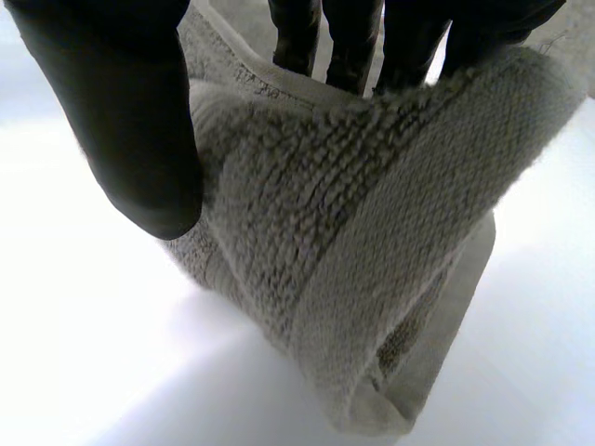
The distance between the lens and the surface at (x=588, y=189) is 39.2 cm.
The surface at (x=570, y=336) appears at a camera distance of 29.8 cm.
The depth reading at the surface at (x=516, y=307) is 30.6 cm.
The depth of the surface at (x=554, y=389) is 27.5 cm.
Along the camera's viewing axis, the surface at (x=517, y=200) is 37.0 cm out.
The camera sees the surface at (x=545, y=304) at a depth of 31.1 cm.
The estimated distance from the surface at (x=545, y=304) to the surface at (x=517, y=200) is 11.0 cm.
